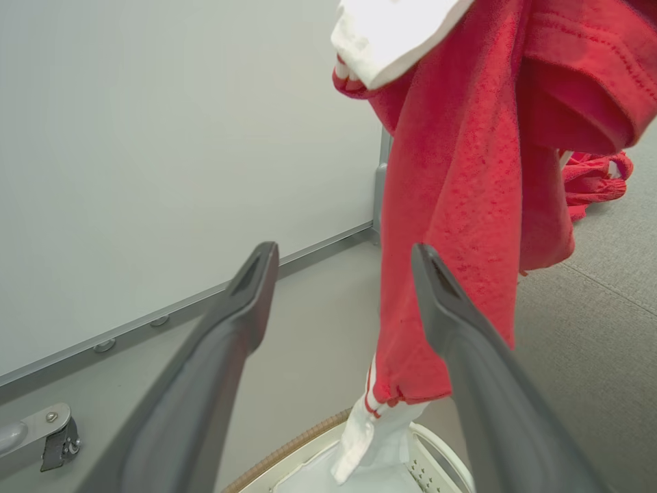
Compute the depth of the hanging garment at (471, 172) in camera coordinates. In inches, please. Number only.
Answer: 5.1
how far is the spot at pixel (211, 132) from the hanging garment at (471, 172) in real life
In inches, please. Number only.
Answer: 19.6
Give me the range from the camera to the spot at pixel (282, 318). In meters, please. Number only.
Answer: 0.724
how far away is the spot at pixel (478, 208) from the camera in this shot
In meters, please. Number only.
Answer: 0.134
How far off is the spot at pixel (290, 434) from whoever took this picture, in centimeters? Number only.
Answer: 53.3
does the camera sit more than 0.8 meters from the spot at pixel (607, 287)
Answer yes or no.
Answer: no
